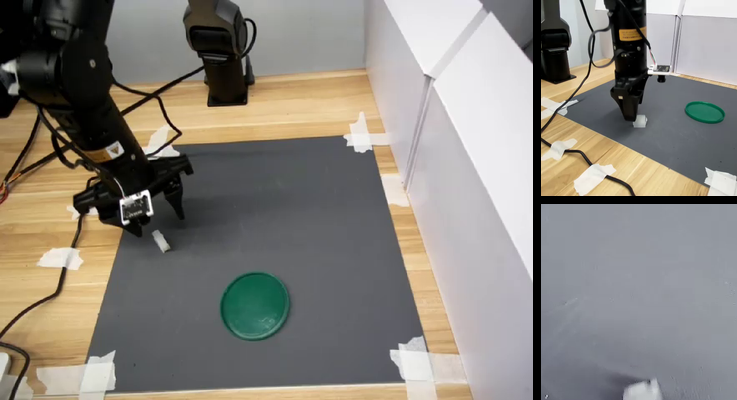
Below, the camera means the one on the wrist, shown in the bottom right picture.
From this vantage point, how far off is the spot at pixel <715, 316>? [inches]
3.8 inches
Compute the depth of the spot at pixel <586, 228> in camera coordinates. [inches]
3.9 inches
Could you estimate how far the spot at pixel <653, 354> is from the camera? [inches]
3.8 inches
